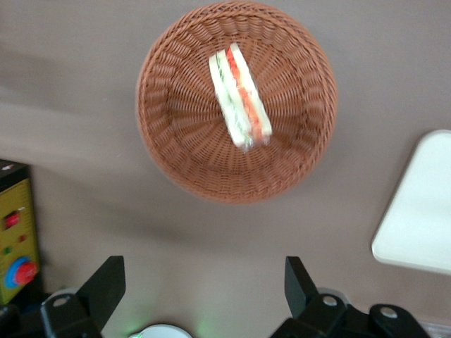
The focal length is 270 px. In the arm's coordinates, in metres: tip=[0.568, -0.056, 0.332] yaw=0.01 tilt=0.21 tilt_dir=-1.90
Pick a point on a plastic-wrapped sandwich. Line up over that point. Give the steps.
Plastic-wrapped sandwich: at (246, 119)
Spot straight below the gripper: (231, 137)
Gap right in the image ≈ 0.024 m
Gap up in the image ≈ 0.048 m
Image right, in the arm's axes = (cos(yaw), sin(yaw)) = (cos(0.01), sin(0.01)) = (1.000, 0.010)
Image up, in the arm's axes = (-sin(yaw), cos(yaw)) = (-0.010, 1.000)
Move = gap right * image right + gap up * image up = 0.024 * (1.000, 0.010) + 0.048 * (-0.010, 1.000) = (0.024, 0.048) m
Goal = tip + move = (0.568, -0.056) + (0.024, 0.048) = (0.592, -0.008) m
Distance to move = sqrt(0.024^2 + 0.048^2) = 0.054 m
Lined up already (within 0.02 m)? 0.054 >= 0.02, so no
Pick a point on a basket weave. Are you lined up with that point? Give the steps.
Basket weave: at (180, 120)
Spot straight below the gripper: (231, 137)
Gap right in the image ≈ -0.084 m
Gap up in the image ≈ 0.029 m
Image right, in the arm's axes = (cos(yaw), sin(yaw)) = (cos(0.01), sin(0.01)) = (1.000, 0.010)
Image up, in the arm's axes = (-sin(yaw), cos(yaw)) = (-0.010, 1.000)
Move = gap right * image right + gap up * image up = -0.084 * (1.000, 0.010) + 0.029 * (-0.010, 1.000) = (-0.084, 0.028) m
Goal = tip + move = (0.568, -0.056) + (-0.084, 0.028) = (0.484, -0.028) m
Distance to move = sqrt((-0.084)^2 + 0.028^2) = 0.089 m
Lined up (within 0.02 m)? 0.089 >= 0.02, so no
